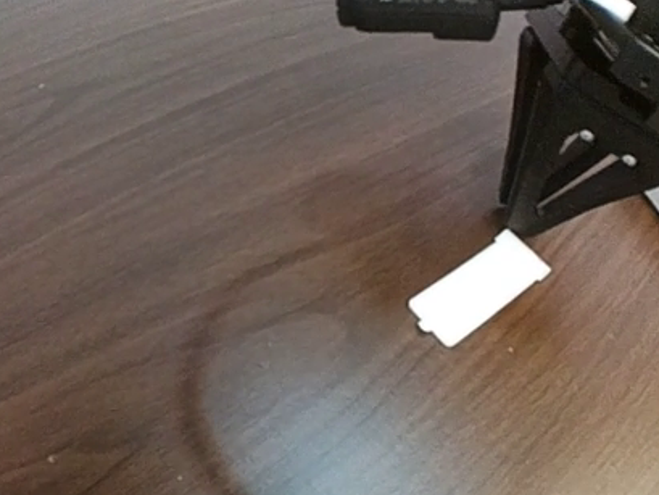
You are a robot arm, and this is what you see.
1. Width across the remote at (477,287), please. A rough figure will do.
24 millimetres
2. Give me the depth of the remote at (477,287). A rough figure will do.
208 millimetres
